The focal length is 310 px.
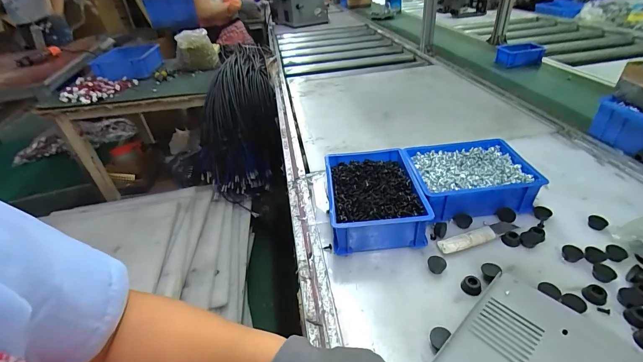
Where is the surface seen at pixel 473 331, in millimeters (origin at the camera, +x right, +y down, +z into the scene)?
(171, 169, 344)

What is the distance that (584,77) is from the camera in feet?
3.132

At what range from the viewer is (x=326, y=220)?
53.3 cm

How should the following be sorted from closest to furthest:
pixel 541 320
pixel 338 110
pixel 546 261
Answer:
1. pixel 541 320
2. pixel 546 261
3. pixel 338 110

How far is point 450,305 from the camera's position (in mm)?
386

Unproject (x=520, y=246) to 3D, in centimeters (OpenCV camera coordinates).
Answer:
(29.0, 9.5, 44.1)

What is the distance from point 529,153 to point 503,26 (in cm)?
100.0

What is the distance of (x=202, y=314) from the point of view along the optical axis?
1.060 ft

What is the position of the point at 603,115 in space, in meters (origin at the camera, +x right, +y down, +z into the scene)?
(0.593, -0.138, 0.619)

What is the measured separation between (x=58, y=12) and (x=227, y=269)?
2047mm

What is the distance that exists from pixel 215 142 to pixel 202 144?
0.202 feet

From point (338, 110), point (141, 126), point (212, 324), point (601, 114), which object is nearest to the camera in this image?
point (212, 324)

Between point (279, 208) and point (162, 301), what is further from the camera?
point (279, 208)

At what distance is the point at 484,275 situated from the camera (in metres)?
0.406

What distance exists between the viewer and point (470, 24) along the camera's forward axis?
188.4 cm

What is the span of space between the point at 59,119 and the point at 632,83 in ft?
5.111

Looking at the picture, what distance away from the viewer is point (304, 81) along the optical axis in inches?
44.96

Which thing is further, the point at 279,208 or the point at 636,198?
the point at 279,208

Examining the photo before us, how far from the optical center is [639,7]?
4.795 ft

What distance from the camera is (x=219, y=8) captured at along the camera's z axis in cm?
164.2

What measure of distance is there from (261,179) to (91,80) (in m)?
0.702

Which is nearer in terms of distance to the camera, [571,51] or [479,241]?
[479,241]

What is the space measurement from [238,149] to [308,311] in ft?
2.613
